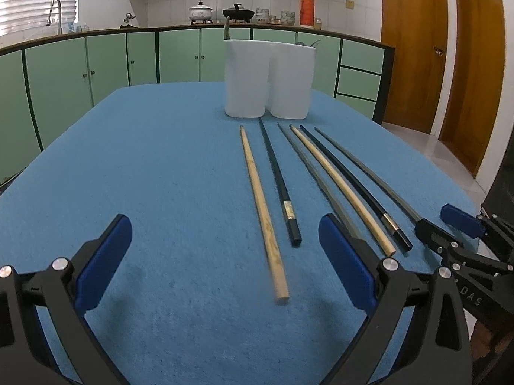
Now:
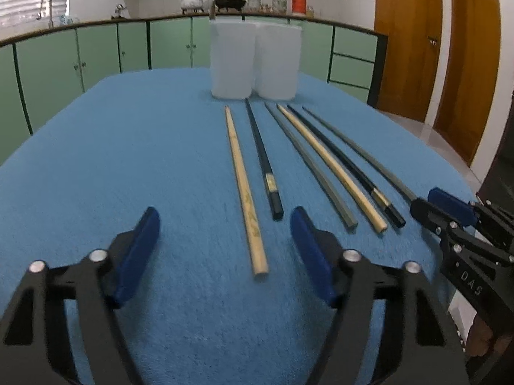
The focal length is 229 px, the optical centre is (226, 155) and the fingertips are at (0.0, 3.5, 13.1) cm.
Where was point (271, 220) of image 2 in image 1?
[290, 247]
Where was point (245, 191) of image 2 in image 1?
[266, 219]
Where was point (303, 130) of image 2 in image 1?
[317, 153]
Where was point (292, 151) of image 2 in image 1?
[307, 175]
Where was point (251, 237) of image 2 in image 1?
[273, 264]
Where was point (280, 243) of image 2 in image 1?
[299, 269]
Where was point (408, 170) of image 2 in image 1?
[415, 192]
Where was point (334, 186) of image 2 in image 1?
[347, 211]
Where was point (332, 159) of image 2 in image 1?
[345, 184]
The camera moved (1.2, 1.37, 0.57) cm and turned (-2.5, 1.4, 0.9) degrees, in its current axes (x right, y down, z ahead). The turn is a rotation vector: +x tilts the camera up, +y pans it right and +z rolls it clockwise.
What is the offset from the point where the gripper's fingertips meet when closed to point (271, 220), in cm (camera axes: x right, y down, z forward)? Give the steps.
Match in image 1: (290, 247)
Lens distortion: too large to triangulate
Depth by eye ≈ 13.9 cm
Right of the camera ≈ 2.9 cm
Down from the camera ≈ 4.1 cm
Offset = (right, down, depth) - fingertips = (2.9, 4.1, 13.9) - (0.0, 3.5, 13.1) = (2.9, 0.6, 0.8) cm
Would closing now pinch that exact spot? maybe
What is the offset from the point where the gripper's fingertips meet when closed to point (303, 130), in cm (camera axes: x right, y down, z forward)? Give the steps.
Match in image 1: (317, 153)
Lens distortion: too large to triangulate
Depth by eye ≈ 24.4 cm
Right of the camera ≈ 8.7 cm
Down from the camera ≈ -2.8 cm
Offset = (right, down, depth) - fingertips = (8.7, -2.8, 24.4) - (0.0, 3.5, 13.1) = (8.7, -6.3, 11.3) cm
Would closing now pinch that exact spot? no
